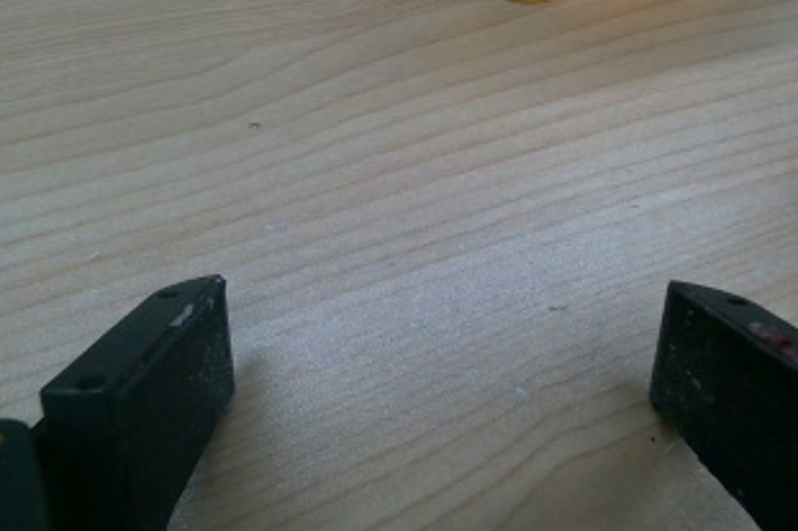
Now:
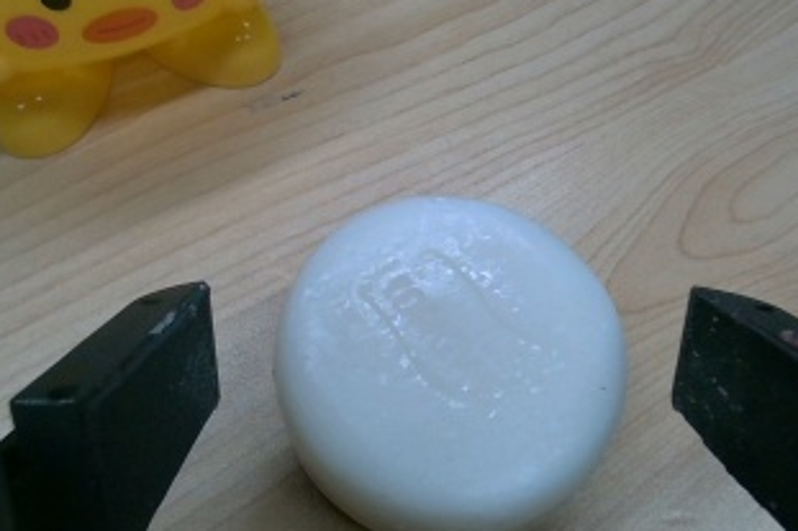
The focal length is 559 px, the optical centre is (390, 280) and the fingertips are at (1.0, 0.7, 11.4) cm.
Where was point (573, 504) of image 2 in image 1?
out of view
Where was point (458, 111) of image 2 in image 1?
out of view
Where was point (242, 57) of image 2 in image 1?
out of view
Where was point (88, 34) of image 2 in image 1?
out of view
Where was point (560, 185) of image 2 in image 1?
out of view
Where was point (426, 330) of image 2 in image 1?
out of view
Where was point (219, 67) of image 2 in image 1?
out of view
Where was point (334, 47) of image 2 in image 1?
out of view
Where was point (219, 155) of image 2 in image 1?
[712, 29]
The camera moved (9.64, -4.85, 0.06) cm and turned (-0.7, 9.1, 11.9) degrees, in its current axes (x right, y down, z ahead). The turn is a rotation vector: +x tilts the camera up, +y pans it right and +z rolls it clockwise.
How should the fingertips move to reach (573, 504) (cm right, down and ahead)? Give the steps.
Same point in image 1: out of view, so can't triangulate
Estimated depth: about 11.9 cm
Right of the camera = (x - centre x) * depth / focal length = (573 - 390) * 11.9 / 559 = 3.9 cm
Down from the camera = (y - centre y) * depth / focal length = (504 - 280) * 11.9 / 559 = 4.8 cm
From the fingertips = (right, down, depth) - fingertips = (3.9, 4.8, 11.9) - (1.0, 0.7, 11.4) = (2.9, 4.1, 0.5) cm
Is that point where the fingertips would close? no
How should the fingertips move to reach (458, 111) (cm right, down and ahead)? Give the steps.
Same point in image 1: out of view, so can't triangulate
Estimated depth: about 17.3 cm
Right of the camera = (x - centre x) * depth / focal length = (458 - 390) * 17.3 / 559 = 2.1 cm
Down from the camera = (y - centre y) * depth / focal length = (111 - 280) * 17.3 / 559 = -5.2 cm
From the fingertips = (right, down, depth) - fingertips = (2.1, -5.2, 17.3) - (1.0, 0.7, 11.4) = (1.1, -5.9, 5.9) cm
Is that point where the fingertips would close? no
